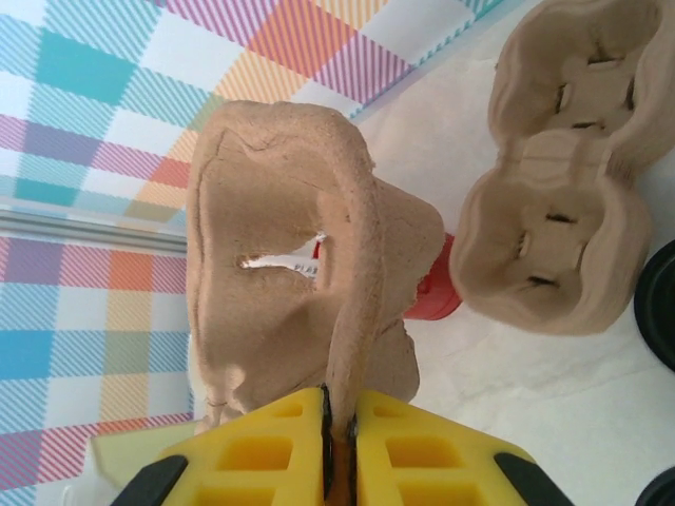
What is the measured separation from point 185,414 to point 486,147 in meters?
0.81

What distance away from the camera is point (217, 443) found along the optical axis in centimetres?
6.6

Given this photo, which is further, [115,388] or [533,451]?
[115,388]

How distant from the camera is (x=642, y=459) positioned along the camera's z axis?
27.2 cm

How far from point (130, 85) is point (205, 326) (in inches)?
17.99

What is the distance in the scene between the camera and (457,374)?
386mm

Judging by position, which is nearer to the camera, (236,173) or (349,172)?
(349,172)

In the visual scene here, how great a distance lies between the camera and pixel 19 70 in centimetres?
45.6

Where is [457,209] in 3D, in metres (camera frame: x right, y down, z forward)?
(0.123, -0.045, 0.408)

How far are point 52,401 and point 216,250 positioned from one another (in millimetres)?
810

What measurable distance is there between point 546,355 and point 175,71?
48.1 cm

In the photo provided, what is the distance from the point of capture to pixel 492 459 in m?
0.06

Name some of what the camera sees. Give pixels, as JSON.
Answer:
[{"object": "brown pulp cup carrier", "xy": [276, 264]}]

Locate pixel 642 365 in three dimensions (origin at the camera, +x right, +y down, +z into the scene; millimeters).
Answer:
(210, 75, 277)

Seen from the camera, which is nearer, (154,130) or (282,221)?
(282,221)

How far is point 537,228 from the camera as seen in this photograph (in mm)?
297

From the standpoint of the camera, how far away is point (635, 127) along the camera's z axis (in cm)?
22.2

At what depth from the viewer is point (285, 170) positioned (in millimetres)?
115
